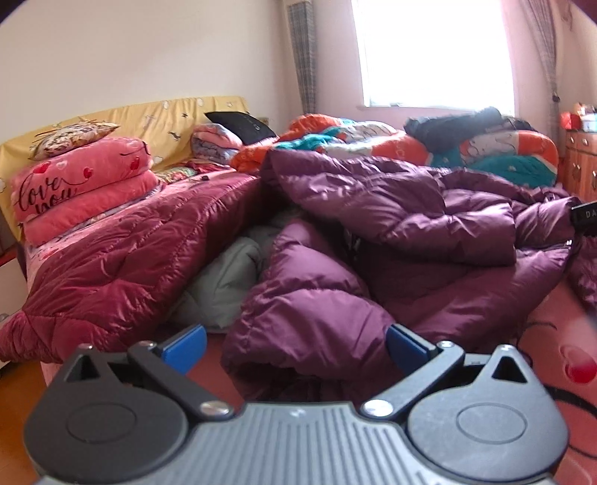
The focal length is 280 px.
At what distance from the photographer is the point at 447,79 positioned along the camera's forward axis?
167.4cm

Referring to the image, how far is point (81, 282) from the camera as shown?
20.1 centimetres

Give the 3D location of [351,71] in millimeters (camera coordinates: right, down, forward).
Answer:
(464, -1702, 2038)

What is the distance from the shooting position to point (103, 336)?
0.16 m

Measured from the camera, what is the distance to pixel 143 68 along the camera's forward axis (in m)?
1.21

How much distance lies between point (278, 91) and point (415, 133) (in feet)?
5.98

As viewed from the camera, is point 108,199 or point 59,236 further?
point 108,199

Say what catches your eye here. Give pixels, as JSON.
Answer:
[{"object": "window", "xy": [433, 56]}]

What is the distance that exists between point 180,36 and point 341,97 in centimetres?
150.2

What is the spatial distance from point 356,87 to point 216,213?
7.976ft

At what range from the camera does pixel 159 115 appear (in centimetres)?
135.8

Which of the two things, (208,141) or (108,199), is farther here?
(208,141)

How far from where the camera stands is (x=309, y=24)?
188.0cm

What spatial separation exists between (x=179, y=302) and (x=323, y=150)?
2.967ft

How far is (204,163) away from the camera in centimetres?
143.4

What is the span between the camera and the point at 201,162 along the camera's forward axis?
1445 mm

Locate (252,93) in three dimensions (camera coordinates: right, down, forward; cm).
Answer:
(-38.1, -139.2, 198.0)

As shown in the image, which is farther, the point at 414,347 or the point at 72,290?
the point at 72,290
